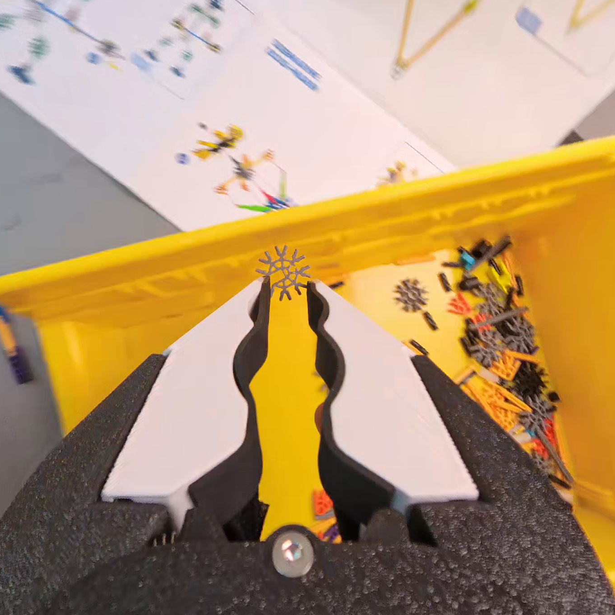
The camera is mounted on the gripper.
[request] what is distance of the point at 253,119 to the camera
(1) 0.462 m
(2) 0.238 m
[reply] (2) 0.238 m
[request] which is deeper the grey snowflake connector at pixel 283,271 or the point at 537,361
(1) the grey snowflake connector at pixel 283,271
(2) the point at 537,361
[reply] (2) the point at 537,361
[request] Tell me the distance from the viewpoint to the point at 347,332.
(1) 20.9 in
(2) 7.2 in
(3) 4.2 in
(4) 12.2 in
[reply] (3) 4.2 in
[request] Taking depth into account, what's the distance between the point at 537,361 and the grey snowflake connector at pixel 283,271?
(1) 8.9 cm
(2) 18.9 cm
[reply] (2) 18.9 cm
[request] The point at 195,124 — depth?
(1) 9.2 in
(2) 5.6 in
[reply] (1) 9.2 in
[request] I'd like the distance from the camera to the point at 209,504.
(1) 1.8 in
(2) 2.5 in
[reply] (2) 2.5 in
